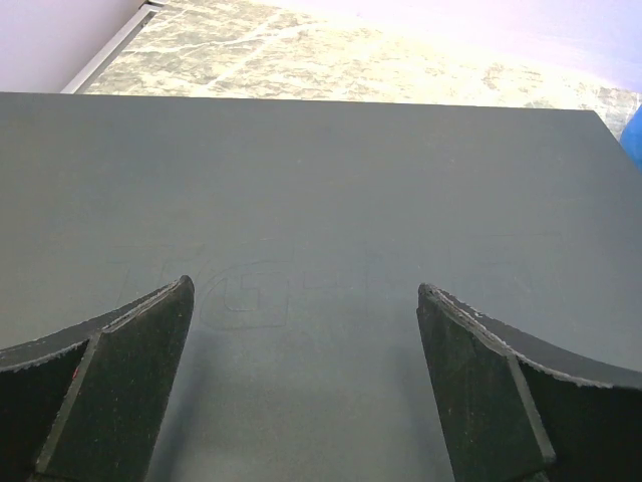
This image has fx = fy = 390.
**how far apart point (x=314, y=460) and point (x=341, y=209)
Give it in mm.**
~131 mm

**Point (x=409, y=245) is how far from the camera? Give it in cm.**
~22 cm

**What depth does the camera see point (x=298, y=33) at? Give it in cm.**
~41 cm

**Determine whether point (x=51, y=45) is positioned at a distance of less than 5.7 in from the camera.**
No

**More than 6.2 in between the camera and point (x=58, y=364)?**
No

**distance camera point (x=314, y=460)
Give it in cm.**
~16 cm

